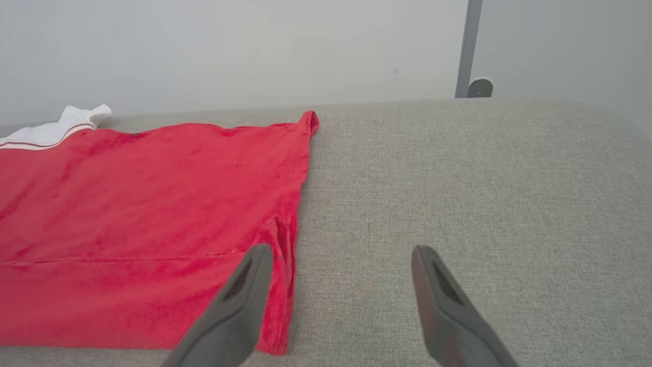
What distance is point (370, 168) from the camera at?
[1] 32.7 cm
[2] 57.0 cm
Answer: [1] 32.7 cm
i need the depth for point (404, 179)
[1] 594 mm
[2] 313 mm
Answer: [2] 313 mm
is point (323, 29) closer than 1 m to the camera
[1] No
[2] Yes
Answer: [2] Yes
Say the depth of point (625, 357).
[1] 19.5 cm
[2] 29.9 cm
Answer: [1] 19.5 cm
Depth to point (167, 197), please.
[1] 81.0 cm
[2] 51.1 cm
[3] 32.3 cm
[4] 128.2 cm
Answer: [3] 32.3 cm
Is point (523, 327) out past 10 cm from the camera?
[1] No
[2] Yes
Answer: [2] Yes
